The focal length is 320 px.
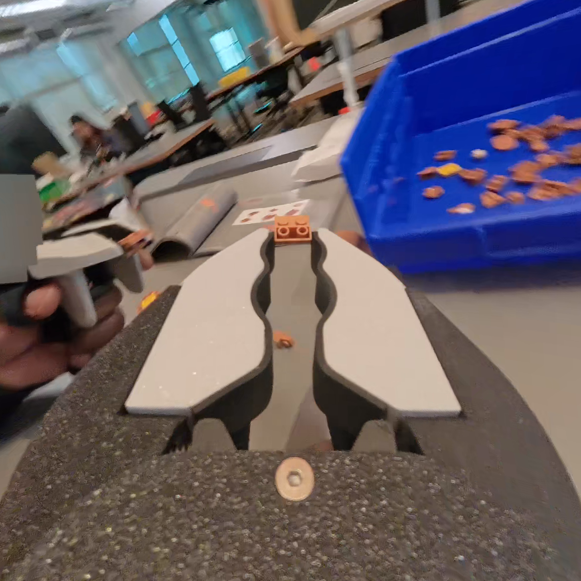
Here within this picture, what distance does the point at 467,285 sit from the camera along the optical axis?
21.1cm

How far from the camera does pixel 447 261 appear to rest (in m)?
0.214

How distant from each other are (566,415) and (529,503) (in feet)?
0.401

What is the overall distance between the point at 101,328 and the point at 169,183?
0.639 meters

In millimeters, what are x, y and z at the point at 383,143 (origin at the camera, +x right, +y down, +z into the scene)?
(75, -121, 249)

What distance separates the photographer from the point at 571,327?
0.167m

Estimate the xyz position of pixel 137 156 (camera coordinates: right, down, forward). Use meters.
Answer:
(-1.400, -1.250, 2.841)

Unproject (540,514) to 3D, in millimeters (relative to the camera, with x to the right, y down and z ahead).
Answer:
(39, 34, 54)

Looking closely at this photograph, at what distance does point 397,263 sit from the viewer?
21.4 cm

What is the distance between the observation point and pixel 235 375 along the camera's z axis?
0.236ft

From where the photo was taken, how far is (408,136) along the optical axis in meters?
0.348

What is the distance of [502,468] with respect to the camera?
5.8 centimetres

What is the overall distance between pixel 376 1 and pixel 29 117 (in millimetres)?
6281

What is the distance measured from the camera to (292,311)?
26.6 cm

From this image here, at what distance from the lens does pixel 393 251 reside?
207 millimetres

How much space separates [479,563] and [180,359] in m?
0.061
